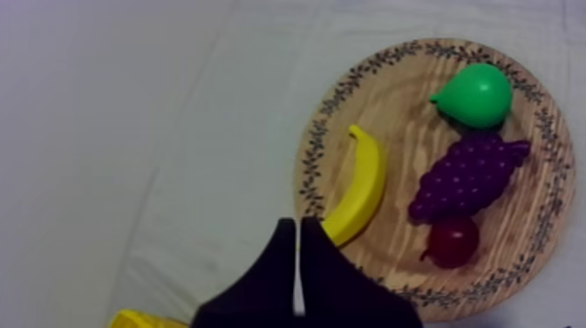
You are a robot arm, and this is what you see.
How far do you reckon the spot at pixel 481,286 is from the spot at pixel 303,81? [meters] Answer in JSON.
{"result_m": 0.358}
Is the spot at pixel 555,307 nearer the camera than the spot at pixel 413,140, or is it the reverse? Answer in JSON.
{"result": "spot at pixel 555,307"}
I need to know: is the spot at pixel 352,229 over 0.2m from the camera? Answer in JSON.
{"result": true}
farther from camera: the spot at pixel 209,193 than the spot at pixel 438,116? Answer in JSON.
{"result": true}
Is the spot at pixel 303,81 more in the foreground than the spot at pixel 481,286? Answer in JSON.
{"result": false}
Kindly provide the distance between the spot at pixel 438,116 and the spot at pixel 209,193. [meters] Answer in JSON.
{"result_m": 0.340}
